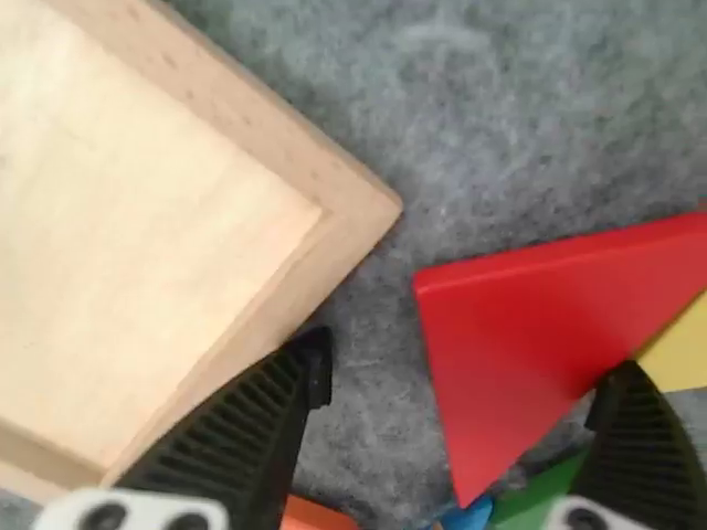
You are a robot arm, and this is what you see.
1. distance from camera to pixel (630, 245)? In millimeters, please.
96
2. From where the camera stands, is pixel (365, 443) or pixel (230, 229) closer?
pixel (230, 229)
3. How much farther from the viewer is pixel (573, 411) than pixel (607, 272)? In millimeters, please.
28
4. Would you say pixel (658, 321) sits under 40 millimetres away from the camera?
No
